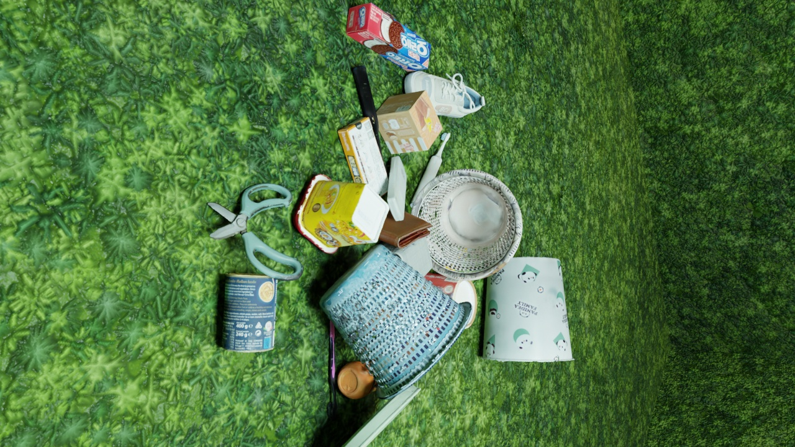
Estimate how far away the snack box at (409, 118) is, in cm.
114.3
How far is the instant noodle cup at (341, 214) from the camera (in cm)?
96.5
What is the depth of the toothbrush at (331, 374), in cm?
102.3
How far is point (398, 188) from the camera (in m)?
1.11
